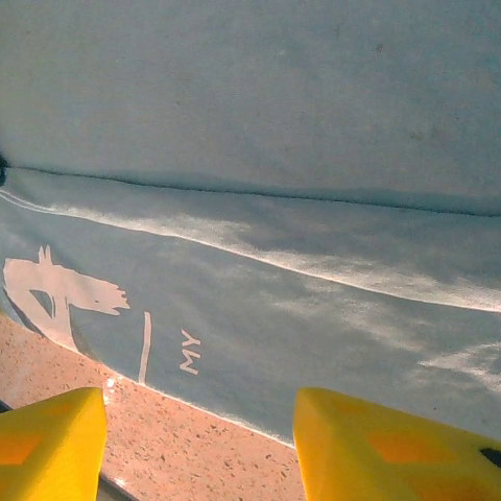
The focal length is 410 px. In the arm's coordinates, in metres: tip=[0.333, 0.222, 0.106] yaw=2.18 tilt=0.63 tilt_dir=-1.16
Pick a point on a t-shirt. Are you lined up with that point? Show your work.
T-shirt: at (275, 157)
Going straight down, the gripper lands at: (333, 274)
Error right in the picture ≈ -0.027 m
Error up in the picture ≈ 0.045 m
Picture right, in the arm's axes = (cos(yaw), sin(yaw)) = (cos(2.18), sin(2.18)) = (-0.572, 0.820)
Picture up, in the arm's axes = (-sin(yaw), cos(yaw)) = (-0.820, -0.572)
Move = error right × picture right + error up × picture up = -0.027 × (-0.572, 0.820) + 0.045 × (-0.820, -0.572) = (-0.021, -0.048) m
New position = tip + move = (0.333, 0.222) + (-0.021, -0.048) = (0.312, 0.174) m
Distance to move = √((-0.021)² + (-0.048)²) = 0.052 m
Lined up (within 0.02 m)? 0.052 ≥ 0.02, so no
